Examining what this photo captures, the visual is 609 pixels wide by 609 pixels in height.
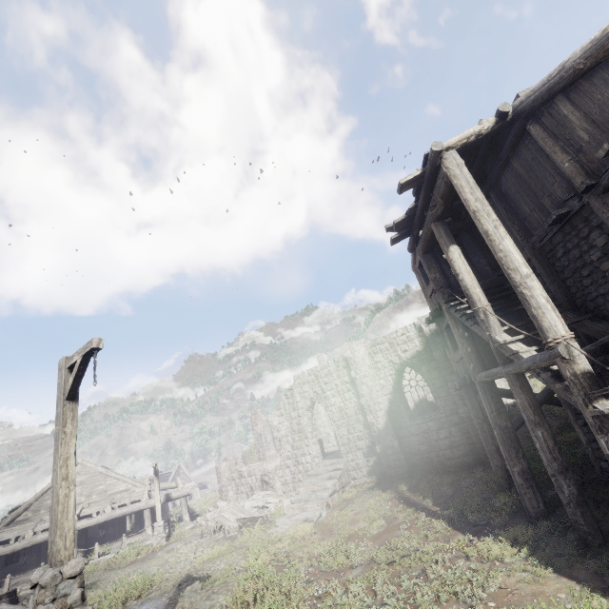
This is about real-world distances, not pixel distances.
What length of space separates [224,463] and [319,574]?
17.3m

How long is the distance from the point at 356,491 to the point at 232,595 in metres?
9.91

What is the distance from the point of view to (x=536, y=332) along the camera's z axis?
7.38 m

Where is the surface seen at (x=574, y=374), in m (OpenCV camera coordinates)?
(4.78, 1.24, 5.39)

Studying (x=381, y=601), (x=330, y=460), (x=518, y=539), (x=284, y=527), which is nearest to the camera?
(x=381, y=601)

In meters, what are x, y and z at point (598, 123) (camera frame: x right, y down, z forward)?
(5.72, -3.53, 5.93)

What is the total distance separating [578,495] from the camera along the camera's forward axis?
6.64 meters

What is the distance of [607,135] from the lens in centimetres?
582

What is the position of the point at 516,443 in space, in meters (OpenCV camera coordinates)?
(6.30, 4.15, 9.06)

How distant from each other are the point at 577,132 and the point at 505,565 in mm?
9349

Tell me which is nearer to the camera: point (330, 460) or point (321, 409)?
point (330, 460)

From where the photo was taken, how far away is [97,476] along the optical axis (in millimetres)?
23047

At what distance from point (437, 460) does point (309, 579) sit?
31.8 ft

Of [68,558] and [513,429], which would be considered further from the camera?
[513,429]

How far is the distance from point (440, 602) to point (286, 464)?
639 inches

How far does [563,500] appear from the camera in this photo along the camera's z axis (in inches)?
267

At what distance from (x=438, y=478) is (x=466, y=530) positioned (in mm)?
4916

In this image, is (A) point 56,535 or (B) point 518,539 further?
(B) point 518,539

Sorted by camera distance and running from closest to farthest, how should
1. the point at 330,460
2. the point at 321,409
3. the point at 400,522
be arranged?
the point at 400,522, the point at 330,460, the point at 321,409

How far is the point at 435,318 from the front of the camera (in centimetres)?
1215

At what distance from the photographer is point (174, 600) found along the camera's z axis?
9.81 metres

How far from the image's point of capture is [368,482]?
1723cm

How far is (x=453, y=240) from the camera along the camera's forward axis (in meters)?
9.23
